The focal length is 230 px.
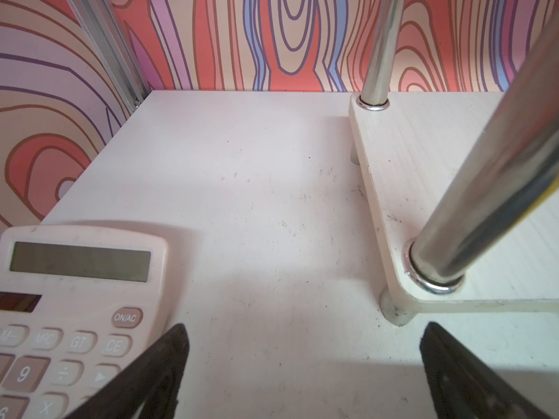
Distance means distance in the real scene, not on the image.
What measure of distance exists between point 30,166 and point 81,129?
8.0cm

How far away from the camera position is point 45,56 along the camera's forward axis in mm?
310

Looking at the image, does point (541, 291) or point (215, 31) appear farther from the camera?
point (215, 31)

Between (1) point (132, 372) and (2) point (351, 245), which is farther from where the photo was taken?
(2) point (351, 245)

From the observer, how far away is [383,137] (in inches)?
7.23

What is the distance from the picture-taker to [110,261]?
0.172 metres

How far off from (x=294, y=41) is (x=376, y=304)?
14.48 inches

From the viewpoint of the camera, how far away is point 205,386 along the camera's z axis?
15.4 centimetres

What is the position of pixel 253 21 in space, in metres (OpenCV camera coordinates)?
(-0.036, -0.261, 0.352)

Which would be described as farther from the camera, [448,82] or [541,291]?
[448,82]

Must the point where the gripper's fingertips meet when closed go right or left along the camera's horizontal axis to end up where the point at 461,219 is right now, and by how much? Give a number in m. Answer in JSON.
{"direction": "right", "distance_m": 0.059}

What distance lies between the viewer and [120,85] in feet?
1.329

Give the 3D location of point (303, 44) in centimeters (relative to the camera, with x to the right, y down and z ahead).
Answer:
(4.0, -24.1, 36.3)

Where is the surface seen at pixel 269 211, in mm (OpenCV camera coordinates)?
(-8, 2, 232)

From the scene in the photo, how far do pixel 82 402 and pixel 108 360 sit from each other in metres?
0.019

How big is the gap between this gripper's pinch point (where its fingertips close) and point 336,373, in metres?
0.077

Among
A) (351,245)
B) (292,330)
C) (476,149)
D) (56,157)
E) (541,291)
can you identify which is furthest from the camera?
(56,157)

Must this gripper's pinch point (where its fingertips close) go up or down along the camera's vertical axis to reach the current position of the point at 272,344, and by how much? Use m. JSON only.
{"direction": "down", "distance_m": 0.036}

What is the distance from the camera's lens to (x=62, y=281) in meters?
0.172

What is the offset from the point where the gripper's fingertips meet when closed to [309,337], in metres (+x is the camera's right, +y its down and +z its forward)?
(0.012, 0.033, 0.068)

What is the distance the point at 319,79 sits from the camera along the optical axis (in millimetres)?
397

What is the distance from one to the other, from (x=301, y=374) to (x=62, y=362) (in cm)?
13.6

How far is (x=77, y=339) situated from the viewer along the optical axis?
15.5 cm

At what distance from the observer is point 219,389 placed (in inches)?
5.96

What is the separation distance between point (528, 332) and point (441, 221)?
0.468ft

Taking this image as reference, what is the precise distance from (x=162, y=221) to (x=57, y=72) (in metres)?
0.252

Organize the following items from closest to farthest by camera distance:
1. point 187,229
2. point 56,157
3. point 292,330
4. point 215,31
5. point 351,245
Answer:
point 292,330, point 351,245, point 187,229, point 56,157, point 215,31
